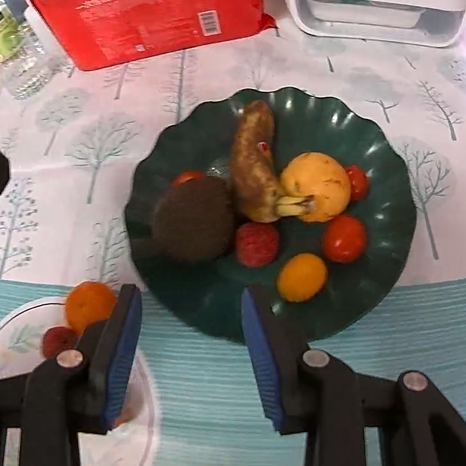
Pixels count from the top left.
In this photo, with respect to the small red fruit at 256,239, does the orange at 92,300 appear left or right?
A. left
B. right
=> A
if the fingers only open to 7.3 cm, is the small red fruit at 256,239 too wide for them?
A. Yes
B. No
=> B
